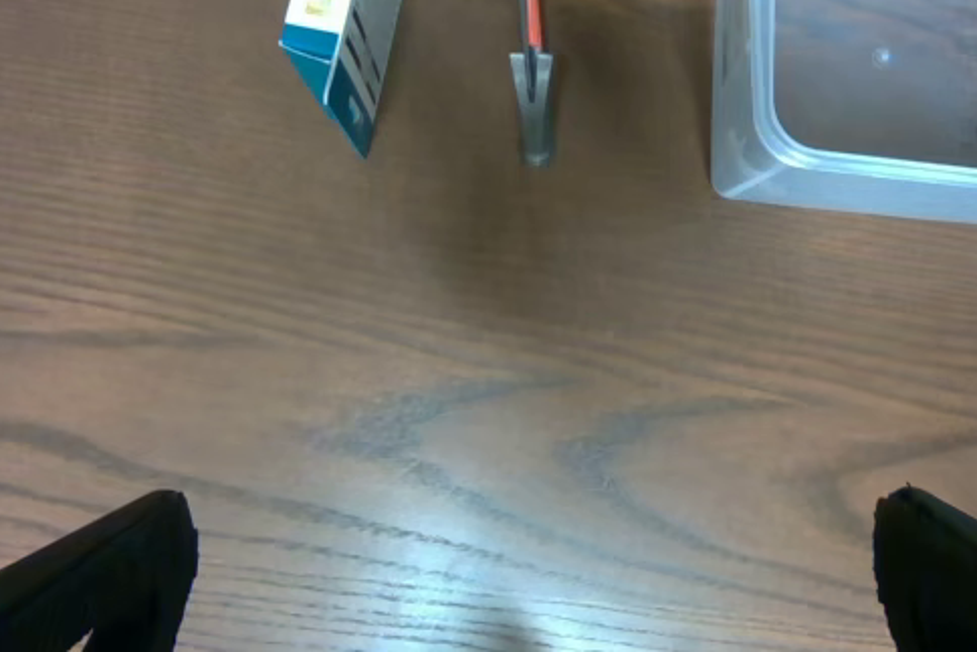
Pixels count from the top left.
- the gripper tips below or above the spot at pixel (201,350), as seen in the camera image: below
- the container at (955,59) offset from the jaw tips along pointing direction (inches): 10.9
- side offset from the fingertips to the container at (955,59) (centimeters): 20.4 to the right
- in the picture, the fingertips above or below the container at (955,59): below
